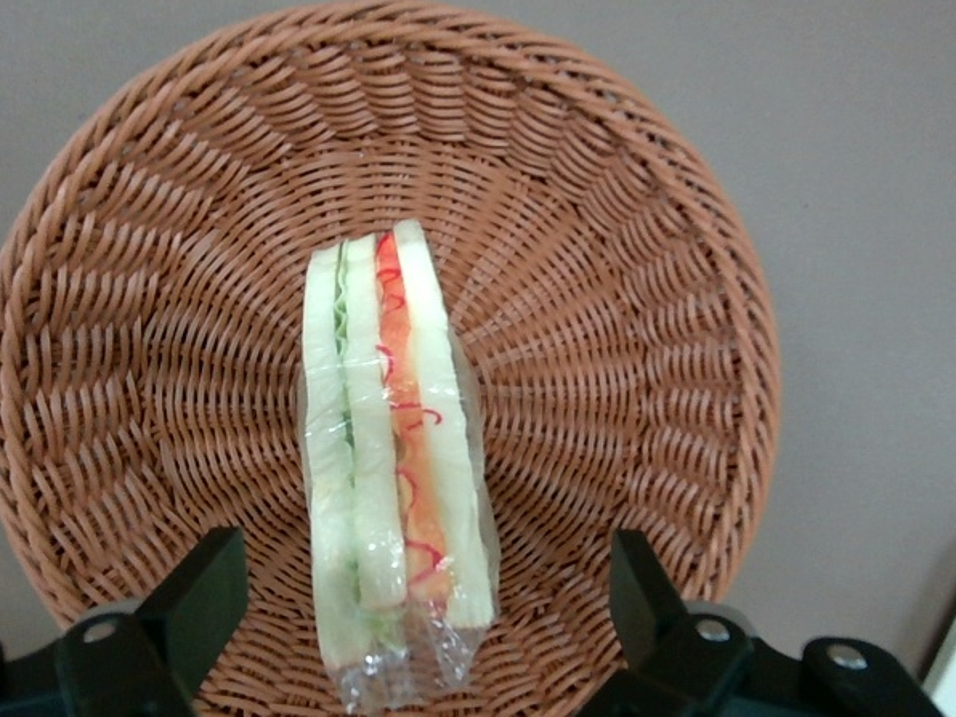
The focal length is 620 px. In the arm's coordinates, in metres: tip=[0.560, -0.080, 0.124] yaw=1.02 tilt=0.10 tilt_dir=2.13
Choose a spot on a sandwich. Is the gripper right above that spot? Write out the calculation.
Sandwich: pixel (387, 477)
Going straight down, the gripper lands at: (433, 536)
Error right in the image ≈ -0.013 m
Error up in the image ≈ 0.015 m
Image right, in the arm's axes = (cos(yaw), sin(yaw)) = (cos(1.02), sin(1.02)) = (0.523, 0.852)
Image up, in the arm's axes = (-sin(yaw), cos(yaw)) = (-0.852, 0.523)
Move = error right × image right + error up × image up = -0.013 × (0.523, 0.852) + 0.015 × (-0.852, 0.523) = (-0.020, -0.003) m
New position = tip + move = (0.560, -0.080) + (-0.020, -0.003) = (0.540, -0.083) m
Distance to move = √((-0.020)² + (-0.003)²) = 0.02022 m
Lined up (within 0.02 m)? 0.02022 ≥ 0.02, so no
